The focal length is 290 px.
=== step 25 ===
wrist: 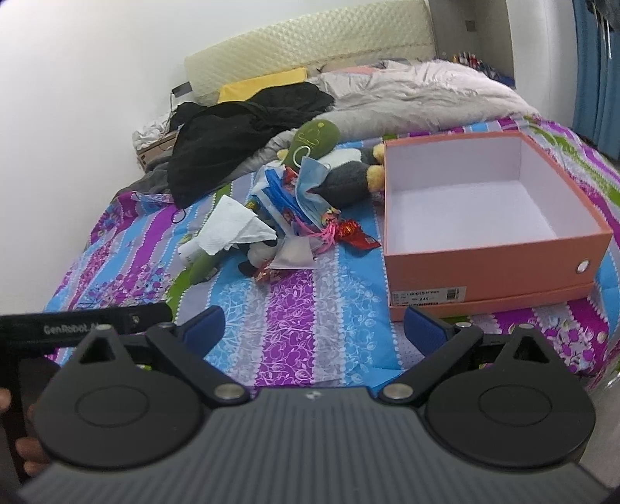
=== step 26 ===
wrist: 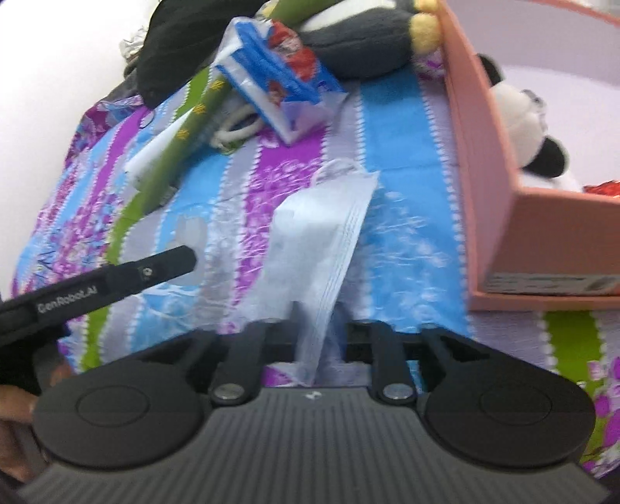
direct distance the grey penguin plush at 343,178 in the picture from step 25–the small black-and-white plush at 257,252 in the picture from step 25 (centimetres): 20.6
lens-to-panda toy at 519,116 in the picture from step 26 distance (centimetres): 13.4
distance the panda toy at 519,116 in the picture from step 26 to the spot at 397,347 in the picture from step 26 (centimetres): 16.0
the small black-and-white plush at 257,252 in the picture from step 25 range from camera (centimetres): 50.2
